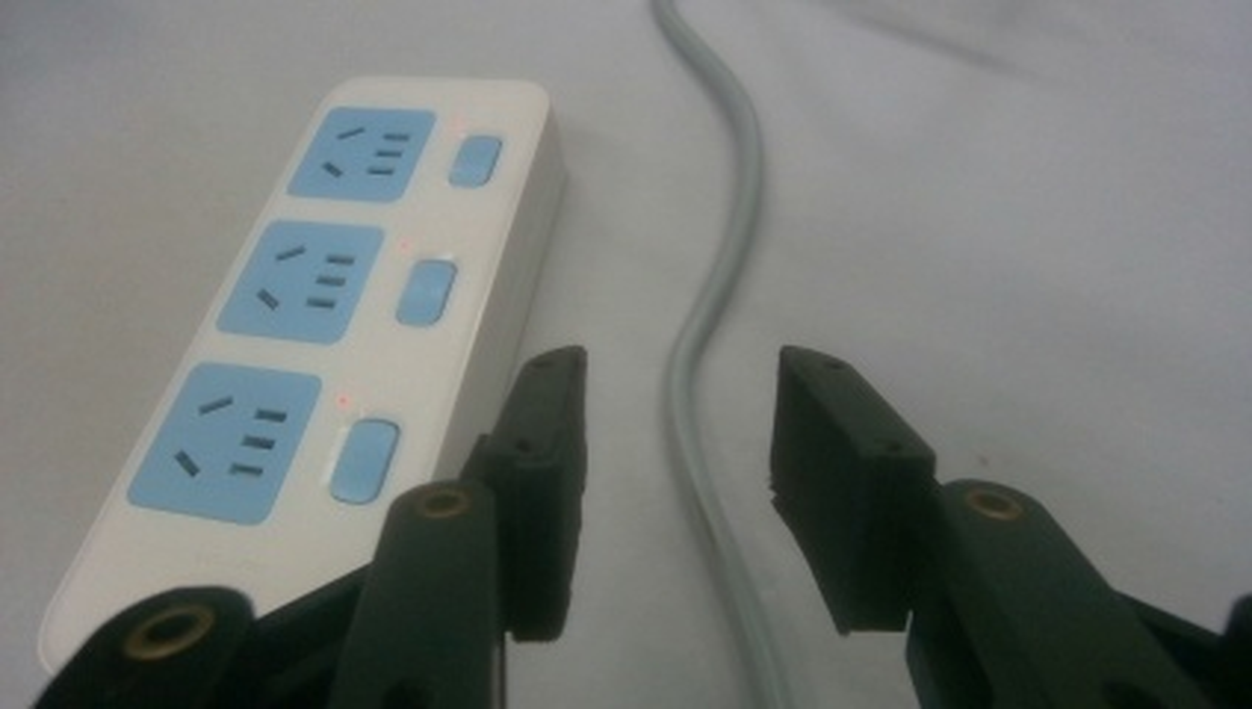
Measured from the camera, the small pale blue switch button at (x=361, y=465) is 13.4 centimeters away.
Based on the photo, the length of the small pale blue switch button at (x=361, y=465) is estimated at 1.8 centimeters.
